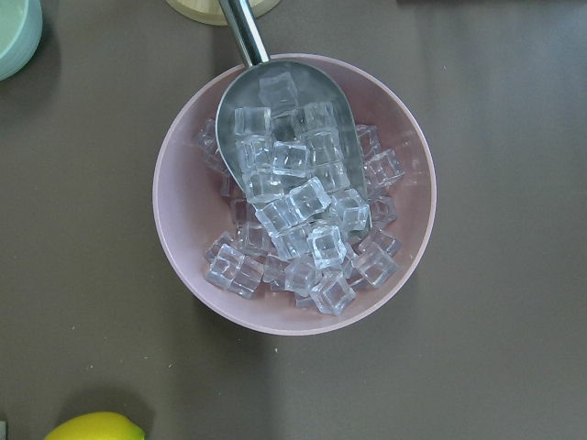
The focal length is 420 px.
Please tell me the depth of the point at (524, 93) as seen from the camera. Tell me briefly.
Maybe 15.6 in.

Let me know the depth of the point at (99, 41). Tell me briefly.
Roughly 16.3 in from the viewpoint.

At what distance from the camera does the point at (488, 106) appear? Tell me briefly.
15.6 in.

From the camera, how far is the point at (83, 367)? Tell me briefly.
15.4 in.

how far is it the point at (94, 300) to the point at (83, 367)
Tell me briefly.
roughly 2.4 in

